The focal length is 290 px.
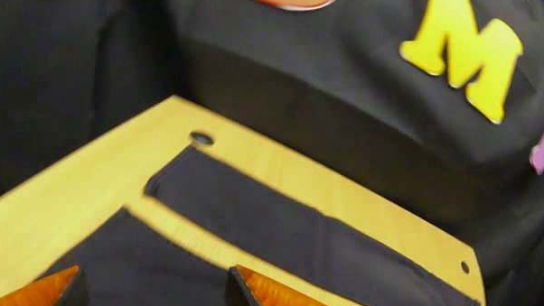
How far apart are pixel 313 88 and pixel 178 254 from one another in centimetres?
49.8

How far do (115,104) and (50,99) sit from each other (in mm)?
201

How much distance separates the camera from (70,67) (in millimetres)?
549

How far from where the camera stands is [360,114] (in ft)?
2.18

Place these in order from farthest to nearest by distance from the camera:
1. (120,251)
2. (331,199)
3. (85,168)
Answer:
(331,199) > (85,168) > (120,251)

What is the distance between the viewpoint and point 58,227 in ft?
0.81

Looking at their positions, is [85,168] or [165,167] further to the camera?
[165,167]

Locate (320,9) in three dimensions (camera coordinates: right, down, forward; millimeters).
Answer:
(135, -347, 565)

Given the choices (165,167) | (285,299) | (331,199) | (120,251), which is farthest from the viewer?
(331,199)

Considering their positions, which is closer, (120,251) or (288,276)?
(120,251)

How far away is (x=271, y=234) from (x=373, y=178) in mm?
413

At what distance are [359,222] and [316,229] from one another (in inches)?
5.70

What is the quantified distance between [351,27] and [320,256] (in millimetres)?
517

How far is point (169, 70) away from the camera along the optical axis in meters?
0.66

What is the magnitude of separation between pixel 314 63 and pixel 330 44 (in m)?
0.06

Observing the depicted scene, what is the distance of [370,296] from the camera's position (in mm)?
389

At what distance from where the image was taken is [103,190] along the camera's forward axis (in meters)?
0.33

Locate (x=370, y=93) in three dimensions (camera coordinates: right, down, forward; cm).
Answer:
(24.0, -15.1, 63.8)

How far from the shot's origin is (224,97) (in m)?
0.68

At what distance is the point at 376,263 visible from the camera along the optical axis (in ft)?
1.54

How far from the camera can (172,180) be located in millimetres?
421

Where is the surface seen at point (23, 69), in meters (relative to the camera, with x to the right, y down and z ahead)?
(-0.533, -0.232, 0.446)

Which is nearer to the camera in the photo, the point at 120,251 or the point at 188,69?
the point at 120,251
